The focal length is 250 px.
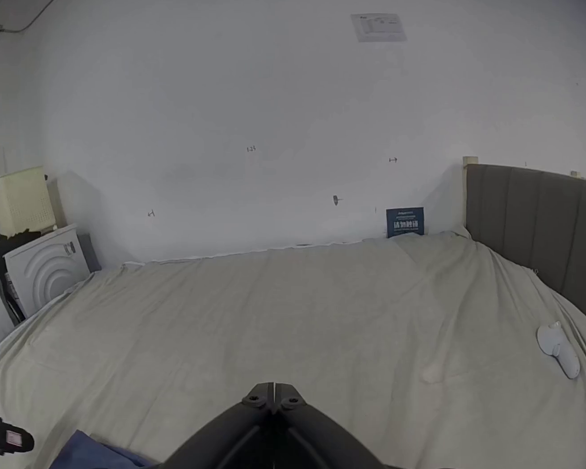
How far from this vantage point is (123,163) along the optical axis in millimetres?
1222

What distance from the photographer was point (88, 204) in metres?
1.337

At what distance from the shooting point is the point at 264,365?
1.364 ft

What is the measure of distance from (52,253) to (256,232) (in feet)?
4.092

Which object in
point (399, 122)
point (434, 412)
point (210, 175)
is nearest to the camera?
point (434, 412)

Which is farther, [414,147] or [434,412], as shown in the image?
[414,147]

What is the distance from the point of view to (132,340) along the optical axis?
0.521 metres

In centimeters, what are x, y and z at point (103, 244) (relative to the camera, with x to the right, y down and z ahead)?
(-126.7, 2.1, 140.2)

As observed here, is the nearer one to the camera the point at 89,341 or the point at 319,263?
the point at 89,341

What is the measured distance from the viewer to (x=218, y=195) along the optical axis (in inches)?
47.47

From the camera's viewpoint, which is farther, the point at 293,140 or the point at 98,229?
the point at 98,229

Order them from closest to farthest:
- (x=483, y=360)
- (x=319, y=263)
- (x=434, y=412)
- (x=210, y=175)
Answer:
(x=434, y=412)
(x=483, y=360)
(x=319, y=263)
(x=210, y=175)

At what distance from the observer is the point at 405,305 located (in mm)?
527

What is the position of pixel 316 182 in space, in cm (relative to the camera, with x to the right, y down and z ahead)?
(10.5, -23.6, 112.7)

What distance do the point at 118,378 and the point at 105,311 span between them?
0.428m

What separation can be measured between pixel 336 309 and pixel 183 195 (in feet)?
3.319

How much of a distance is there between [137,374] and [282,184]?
3.111 feet

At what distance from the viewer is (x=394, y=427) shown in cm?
25.6

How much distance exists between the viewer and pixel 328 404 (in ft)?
1.036

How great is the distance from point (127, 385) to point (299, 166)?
102.3 cm

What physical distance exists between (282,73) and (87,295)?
1316 millimetres

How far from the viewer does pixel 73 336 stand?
550 mm

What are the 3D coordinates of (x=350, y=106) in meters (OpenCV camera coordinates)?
(0.253, -0.564, 1.021)
